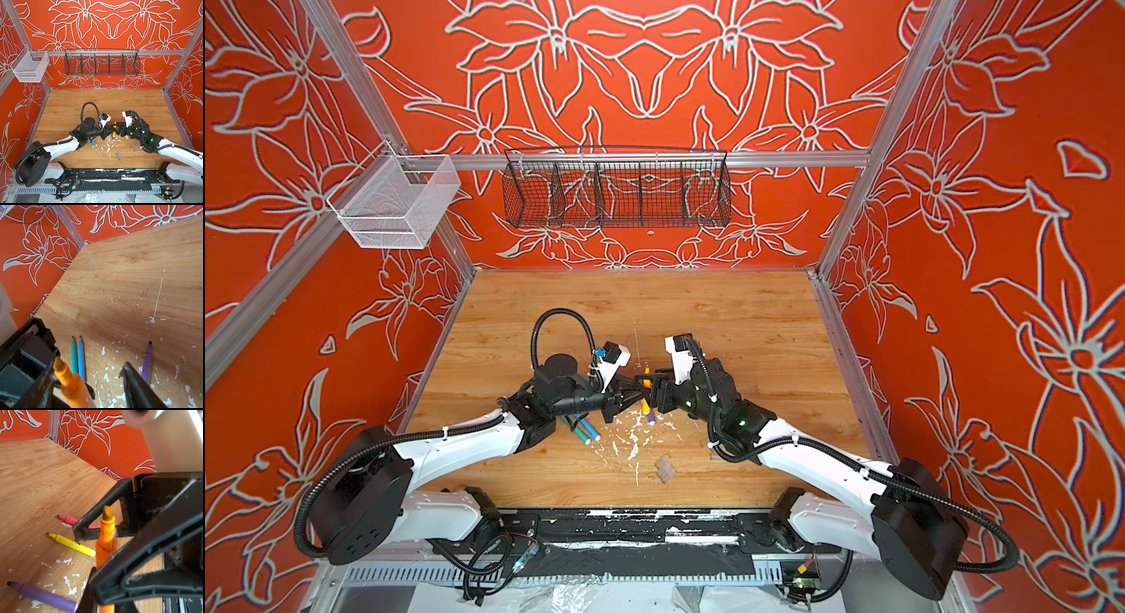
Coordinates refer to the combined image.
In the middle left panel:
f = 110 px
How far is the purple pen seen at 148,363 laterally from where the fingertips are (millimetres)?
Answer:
right by 115
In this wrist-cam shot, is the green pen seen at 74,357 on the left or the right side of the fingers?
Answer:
left
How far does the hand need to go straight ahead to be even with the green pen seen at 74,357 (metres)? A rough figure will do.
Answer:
0.16
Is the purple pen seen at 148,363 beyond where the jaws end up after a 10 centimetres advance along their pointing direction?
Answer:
No
